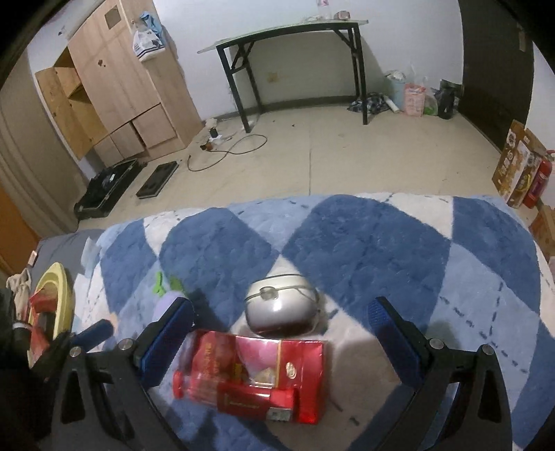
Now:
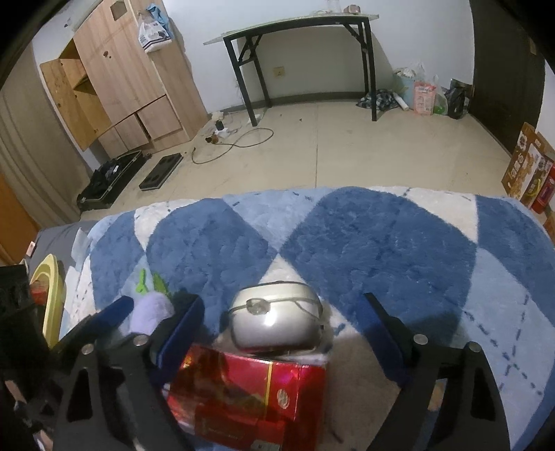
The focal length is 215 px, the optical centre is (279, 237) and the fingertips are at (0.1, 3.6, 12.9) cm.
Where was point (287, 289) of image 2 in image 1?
[290, 280]
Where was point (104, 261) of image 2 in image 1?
[116, 267]
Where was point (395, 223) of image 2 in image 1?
[378, 225]
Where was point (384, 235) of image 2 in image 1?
[368, 235]
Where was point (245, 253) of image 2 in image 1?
[251, 254]
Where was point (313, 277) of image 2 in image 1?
[309, 273]
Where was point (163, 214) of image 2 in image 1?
[173, 223]
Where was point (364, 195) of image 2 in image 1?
[352, 202]
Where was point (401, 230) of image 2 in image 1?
[383, 230]
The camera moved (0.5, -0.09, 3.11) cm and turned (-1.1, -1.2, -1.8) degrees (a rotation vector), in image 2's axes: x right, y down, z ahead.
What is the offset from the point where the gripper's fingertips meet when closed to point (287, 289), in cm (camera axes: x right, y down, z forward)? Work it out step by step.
In image 1: (290, 280)
Lens distortion: small
Without the rotation = (290, 280) rotated by (1.1, 1.2, 1.8) degrees = (293, 276)
Shift in y = 276 - 289 = -13 px
Pixels from centre = 276 - 237 = 39 px
Depth = (focal length * move down - pixels from centre * move ahead) / shift = (215 * (-0.09) - 39 * 3.11) / (-13) = (-19.35 - 121.29) / (-13) = -140.64 / (-13) = 10.8 cm
Right of the camera = (x - centre x) * depth / focal length = (287 - 279) * 10.8 / 215 = 0.4 cm
Down from the camera = (y - centre y) * depth / focal length = (289 - 237) * 10.8 / 215 = 2.6 cm
Offset = (right, down, depth) - fingertips = (0.4, 2.6, 10.8) - (0.1, 3.6, 12.9) = (0.3, -1.0, -2.1) cm
Between the fingers? maybe
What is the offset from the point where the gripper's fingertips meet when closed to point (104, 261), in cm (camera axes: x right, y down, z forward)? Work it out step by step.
In image 1: (116, 267)
Lens distortion: too large to triangulate
Estimated depth ≈ 22.3 cm
Right of the camera ≈ -24.1 cm
Down from the camera ≈ 3.2 cm
Offset = (right, down, depth) - fingertips = (-24.1, 3.2, 22.3) - (0.1, 3.6, 12.9) = (-24.2, -0.4, 9.4) cm
Between the fingers? no
